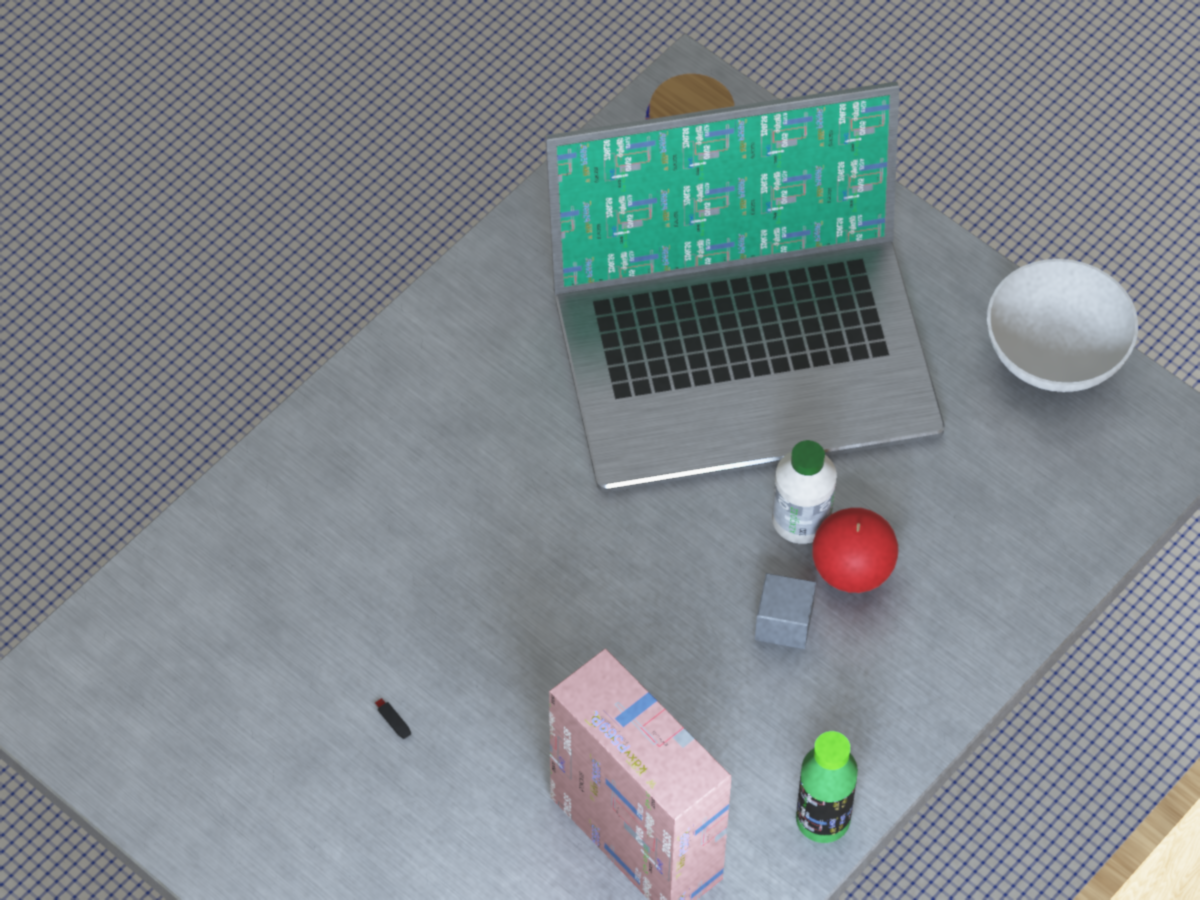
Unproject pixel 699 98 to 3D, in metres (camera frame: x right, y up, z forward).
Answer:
(0.095, 0.335, 3.605)

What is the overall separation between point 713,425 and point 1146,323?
1.331 metres

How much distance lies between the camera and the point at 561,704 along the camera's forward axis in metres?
3.153

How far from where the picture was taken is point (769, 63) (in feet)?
16.129

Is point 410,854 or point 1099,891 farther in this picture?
point 410,854

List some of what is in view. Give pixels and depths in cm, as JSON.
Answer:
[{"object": "bottle", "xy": [803, 492], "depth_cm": 339.6}]

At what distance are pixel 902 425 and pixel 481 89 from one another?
1507 millimetres

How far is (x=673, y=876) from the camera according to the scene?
125.68 inches

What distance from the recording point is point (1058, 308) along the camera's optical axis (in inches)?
141.41

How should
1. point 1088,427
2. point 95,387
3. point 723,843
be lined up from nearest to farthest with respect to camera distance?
point 723,843 → point 1088,427 → point 95,387

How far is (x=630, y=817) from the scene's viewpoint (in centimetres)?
318.4

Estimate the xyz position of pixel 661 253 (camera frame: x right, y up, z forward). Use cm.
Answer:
(5.8, 18.6, 357.8)

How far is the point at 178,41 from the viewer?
4.929m

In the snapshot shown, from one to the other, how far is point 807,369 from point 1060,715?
1017 mm

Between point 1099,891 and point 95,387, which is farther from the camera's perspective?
point 95,387

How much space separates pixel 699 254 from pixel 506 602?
0.402 metres

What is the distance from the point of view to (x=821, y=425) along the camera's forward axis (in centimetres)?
351.8

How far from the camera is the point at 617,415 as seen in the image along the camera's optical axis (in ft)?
11.557
